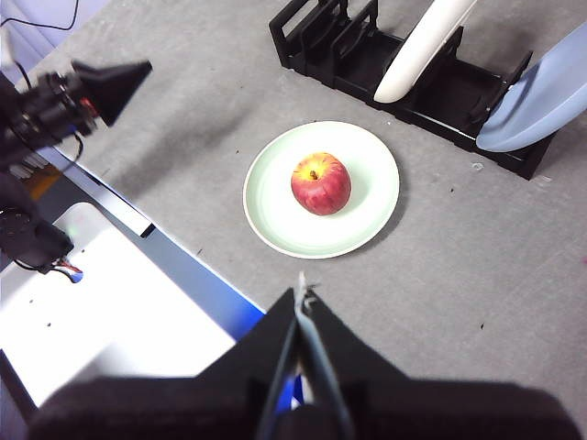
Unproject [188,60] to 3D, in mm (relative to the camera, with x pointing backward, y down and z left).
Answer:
(-711, -271, 192)

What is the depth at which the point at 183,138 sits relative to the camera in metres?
0.64

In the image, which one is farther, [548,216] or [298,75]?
[298,75]

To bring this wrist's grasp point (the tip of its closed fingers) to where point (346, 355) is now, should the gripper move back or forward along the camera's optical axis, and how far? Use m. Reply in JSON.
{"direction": "back", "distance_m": 0.046}

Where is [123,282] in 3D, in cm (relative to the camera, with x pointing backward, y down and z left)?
(-55.4, 8.6, 23.7)

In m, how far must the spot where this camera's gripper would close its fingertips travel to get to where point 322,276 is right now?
0.37

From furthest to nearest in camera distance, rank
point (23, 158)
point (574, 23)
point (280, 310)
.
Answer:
point (574, 23) > point (23, 158) > point (280, 310)

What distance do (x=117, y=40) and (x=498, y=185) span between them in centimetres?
70.1

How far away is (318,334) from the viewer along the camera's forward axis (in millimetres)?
97

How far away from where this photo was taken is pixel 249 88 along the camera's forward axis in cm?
65.5

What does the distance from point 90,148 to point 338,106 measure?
400mm

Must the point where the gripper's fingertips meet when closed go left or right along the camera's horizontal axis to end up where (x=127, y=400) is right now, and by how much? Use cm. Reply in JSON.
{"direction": "left", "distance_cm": 2.2}

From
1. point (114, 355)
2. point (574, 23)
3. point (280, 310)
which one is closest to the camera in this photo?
point (280, 310)

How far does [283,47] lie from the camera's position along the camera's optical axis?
62.1cm

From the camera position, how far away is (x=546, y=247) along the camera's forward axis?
0.46 metres

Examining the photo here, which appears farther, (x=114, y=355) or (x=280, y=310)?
(x=114, y=355)

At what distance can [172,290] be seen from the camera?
535mm

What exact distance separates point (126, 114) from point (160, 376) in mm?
426

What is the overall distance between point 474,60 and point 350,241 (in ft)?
1.07

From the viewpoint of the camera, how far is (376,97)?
19.72 inches

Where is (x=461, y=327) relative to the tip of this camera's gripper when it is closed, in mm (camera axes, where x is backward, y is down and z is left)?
(-307, 90, -171)

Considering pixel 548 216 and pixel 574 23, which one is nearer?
pixel 548 216

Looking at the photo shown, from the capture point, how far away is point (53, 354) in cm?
52.9

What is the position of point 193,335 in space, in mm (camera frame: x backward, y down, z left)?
(-502, 142, 129)

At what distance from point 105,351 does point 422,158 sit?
469mm

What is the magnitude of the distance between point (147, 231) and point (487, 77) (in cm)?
51.0

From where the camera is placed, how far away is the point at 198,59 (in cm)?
70.8
